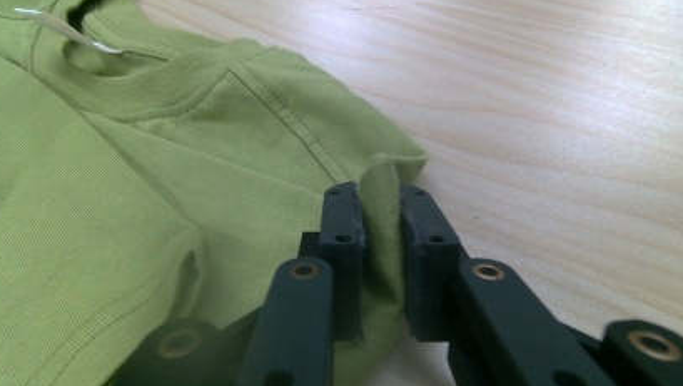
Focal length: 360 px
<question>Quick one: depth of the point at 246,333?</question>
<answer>About 6.4 cm</answer>
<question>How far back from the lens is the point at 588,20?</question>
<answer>About 16.6 cm</answer>
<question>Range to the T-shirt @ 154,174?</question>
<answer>About 12.8 cm</answer>
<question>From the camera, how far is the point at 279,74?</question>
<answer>About 14.9 cm</answer>
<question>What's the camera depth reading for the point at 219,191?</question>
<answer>About 11.7 cm</answer>
